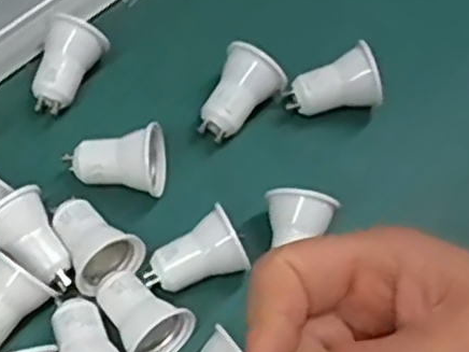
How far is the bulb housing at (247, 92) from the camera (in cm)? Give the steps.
Edge pixels: (257, 47), (216, 142)
Real size ≈ 5.1 cm
Size in the image = √((257 − 216)² + (142 − 47)²) = 103 px
Focal length ≈ 750 px
Distance from the camera = focal length × real size ÷ size in the image = 750 × 5.1 ÷ 103 = 37.1 cm
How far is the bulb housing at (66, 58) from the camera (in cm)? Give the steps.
Edge pixels: (83, 19), (54, 115)
Real size ≈ 5.0 cm
Size in the image = √((83 − 54)² + (115 − 19)²) = 100 px
Distance from the camera = focal length × real size ÷ size in the image = 750 × 5.0 ÷ 100 = 37.5 cm
